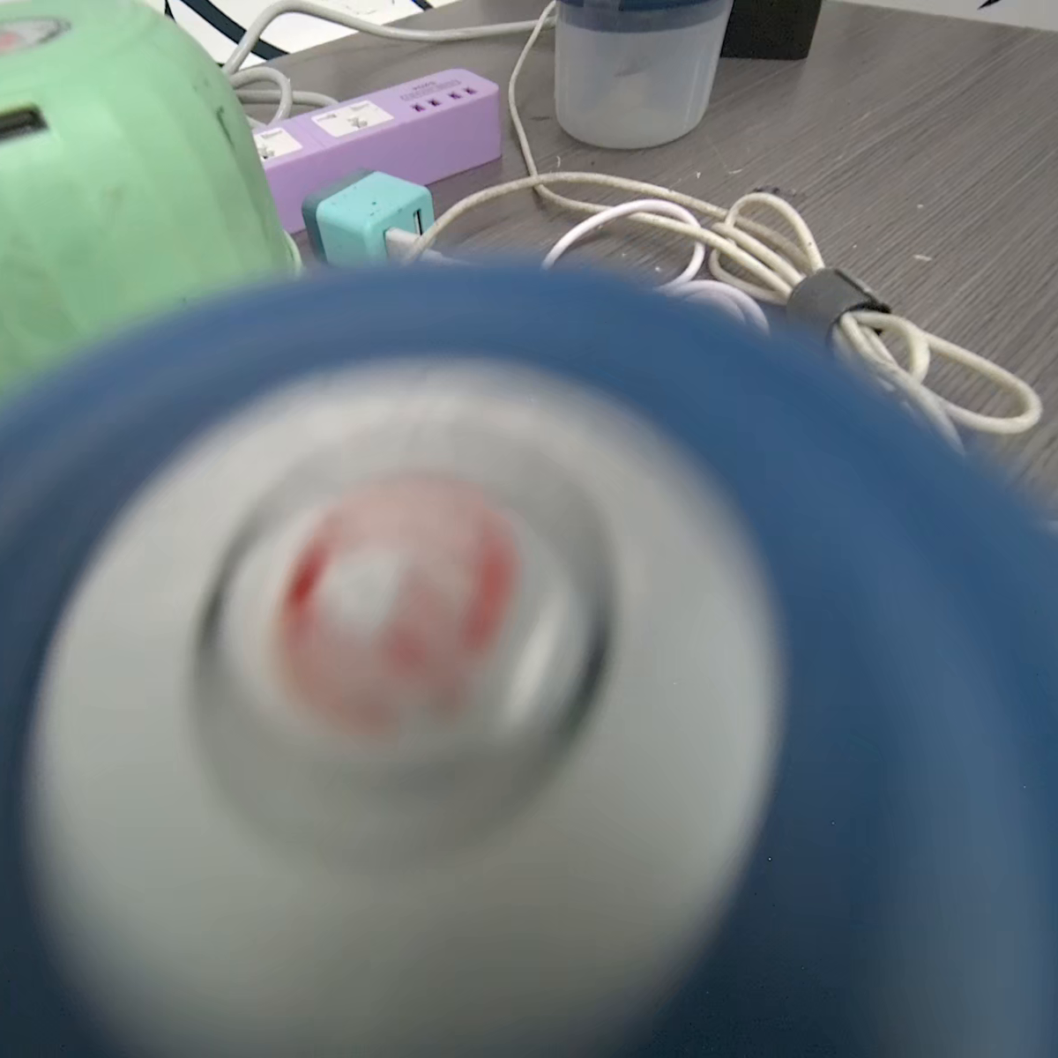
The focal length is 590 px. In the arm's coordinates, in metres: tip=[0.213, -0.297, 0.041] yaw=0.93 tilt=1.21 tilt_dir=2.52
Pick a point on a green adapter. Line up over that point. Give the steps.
Green adapter: at (30, 167)
Going straight down, the gripper lands at: (453, 886)
Error right in the image ≈ -0.065 m
Error up in the image ≈ 0.081 m
Image right, in the arm's axes = (cos(yaw), sin(yaw)) = (cos(0.93), sin(0.93)) = (0.598, 0.802)
Image up, in the arm's axes = (-sin(yaw), cos(yaw)) = (-0.802, 0.598)
Move = error right · image right + error up · image up = -0.065 · (0.598, 0.802) + 0.081 · (-0.802, 0.598) = (-0.104, -0.004) m
Goal = tip + move = (0.213, -0.297) + (-0.104, -0.004) = (0.109, -0.301) m
Distance to move = √((-0.104)² + (-0.004)²) = 0.104 m
Already lined up (within 0.02 m)? 0.104 ≥ 0.02, so no
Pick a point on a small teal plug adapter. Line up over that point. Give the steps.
Small teal plug adapter: at (370, 204)
Going straight down, the gripper lands at: (453, 886)
Error right in the image ≈ -0.029 m
Error up in the image ≈ 0.221 m
Image right, in the arm's axes = (cos(yaw), sin(yaw)) = (cos(0.93), sin(0.93)) = (0.598, 0.802)
Image up, in the arm's axes = (-sin(yaw), cos(yaw)) = (-0.802, 0.598)
Move = error right · image right + error up · image up = -0.029 · (0.598, 0.802) + 0.221 · (-0.802, 0.598) = (-0.195, 0.109) m
Goal = tip + move = (0.213, -0.297) + (-0.195, 0.109) = (0.018, -0.188) m
Distance to move = √((-0.195)² + 0.109²) = 0.223 m
Already lined up (within 0.02 m)? 0.223 ≥ 0.02, so no
